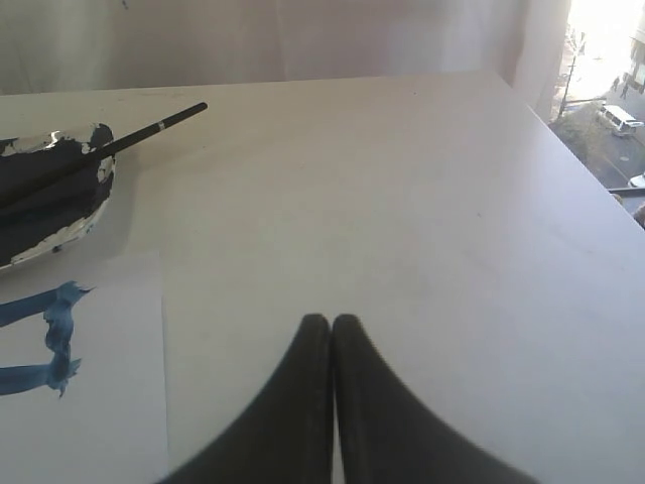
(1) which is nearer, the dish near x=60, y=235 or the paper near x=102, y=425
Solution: the paper
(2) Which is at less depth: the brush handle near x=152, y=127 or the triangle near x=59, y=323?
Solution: the triangle
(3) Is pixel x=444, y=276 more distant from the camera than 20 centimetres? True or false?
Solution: true
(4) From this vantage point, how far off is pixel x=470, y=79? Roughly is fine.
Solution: 71 centimetres
